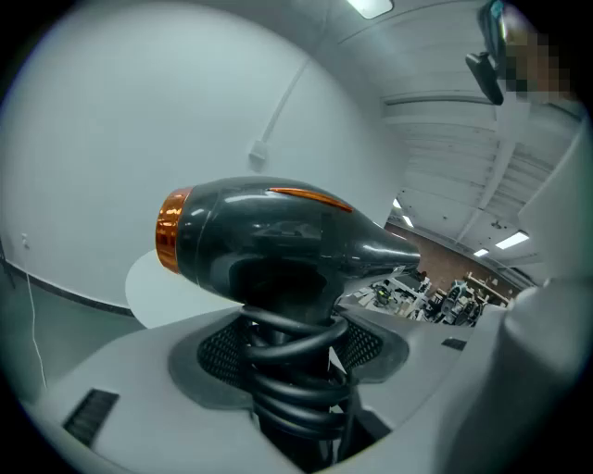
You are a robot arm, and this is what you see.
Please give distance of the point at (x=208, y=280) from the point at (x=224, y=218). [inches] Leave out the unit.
1.7
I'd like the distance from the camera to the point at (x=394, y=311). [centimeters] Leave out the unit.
298.0
